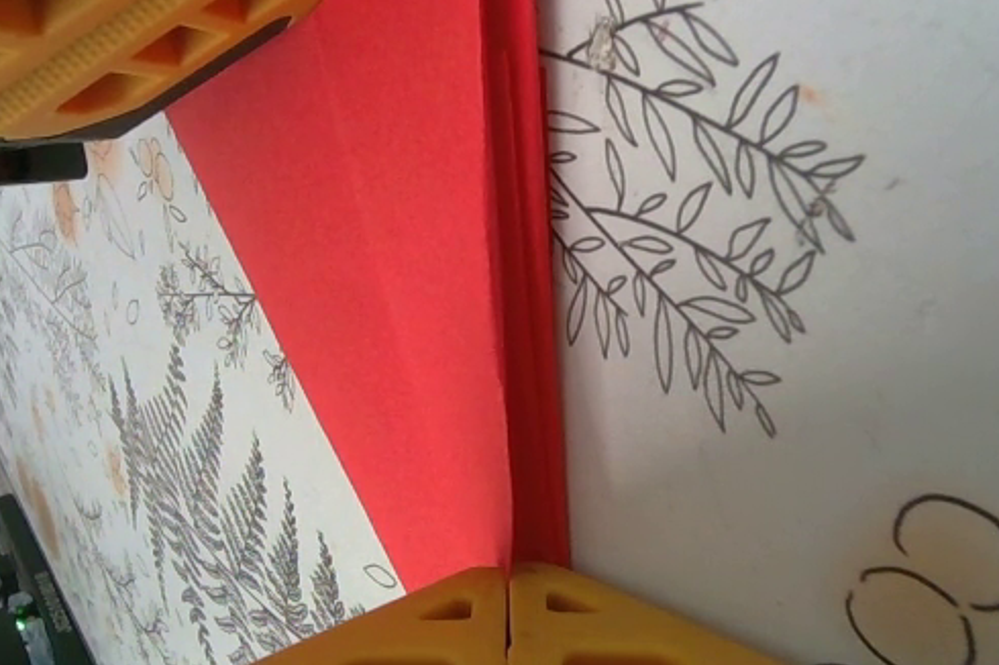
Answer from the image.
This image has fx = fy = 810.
Aligning the TCP with the paper @ (382, 233) requires a shift to the left.
The gripper's remaining advance to be level with the paper @ (382, 233) is 2.6 cm.
In the gripper frame, the vertical correction needed to align with the paper @ (382, 233) is 3.6 cm up.
